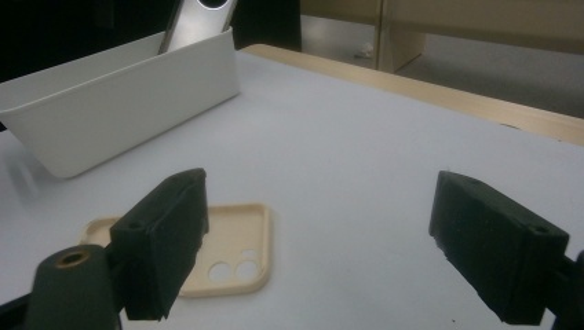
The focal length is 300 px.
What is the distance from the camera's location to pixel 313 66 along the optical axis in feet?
1.86

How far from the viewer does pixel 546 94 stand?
5.235 ft

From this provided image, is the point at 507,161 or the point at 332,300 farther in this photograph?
the point at 507,161

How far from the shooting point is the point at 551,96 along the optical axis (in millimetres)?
1566

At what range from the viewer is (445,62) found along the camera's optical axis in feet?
6.67

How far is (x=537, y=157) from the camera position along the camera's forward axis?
28.9 cm

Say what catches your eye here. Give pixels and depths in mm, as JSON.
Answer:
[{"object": "grey case", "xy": [196, 21], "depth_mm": 411}, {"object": "bin", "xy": [124, 103], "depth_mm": 339}, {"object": "beige case", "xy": [221, 253], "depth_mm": 241}]

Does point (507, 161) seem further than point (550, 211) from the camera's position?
Yes

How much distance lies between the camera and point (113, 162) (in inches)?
13.89

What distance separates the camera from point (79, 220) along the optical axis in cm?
28.7

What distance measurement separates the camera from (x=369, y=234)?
0.24 metres

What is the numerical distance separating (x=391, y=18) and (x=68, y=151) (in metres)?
1.75

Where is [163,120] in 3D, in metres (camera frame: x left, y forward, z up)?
(0.163, 0.380, 0.057)

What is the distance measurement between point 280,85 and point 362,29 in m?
2.54

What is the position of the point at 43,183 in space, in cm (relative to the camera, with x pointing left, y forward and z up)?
(28.0, 33.5, -2.1)

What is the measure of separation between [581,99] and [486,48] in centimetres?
79.1

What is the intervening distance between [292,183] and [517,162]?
217 mm

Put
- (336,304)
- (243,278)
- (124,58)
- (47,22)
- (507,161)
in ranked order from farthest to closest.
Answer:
(47,22) > (124,58) > (507,161) > (243,278) > (336,304)
